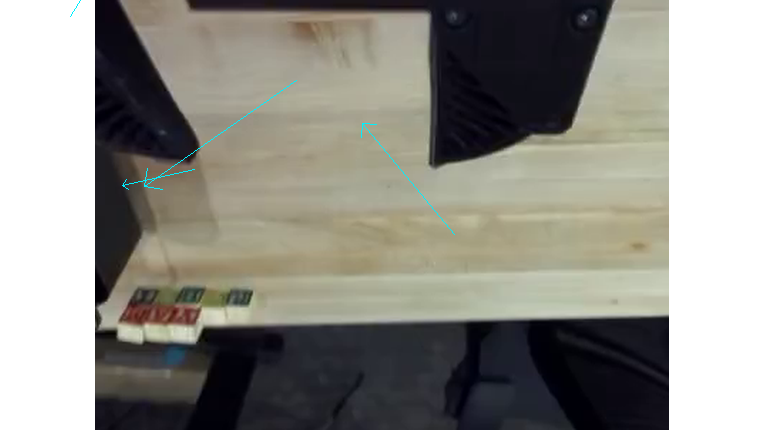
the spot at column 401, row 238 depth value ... 0.630 meters.
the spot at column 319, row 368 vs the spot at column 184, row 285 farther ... The spot at column 319, row 368.
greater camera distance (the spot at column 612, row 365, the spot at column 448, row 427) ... The spot at column 448, row 427.
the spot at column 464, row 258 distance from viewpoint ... 0.643 meters.
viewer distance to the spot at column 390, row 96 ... 0.521 meters.
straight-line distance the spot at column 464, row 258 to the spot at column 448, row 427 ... 1.969 meters.
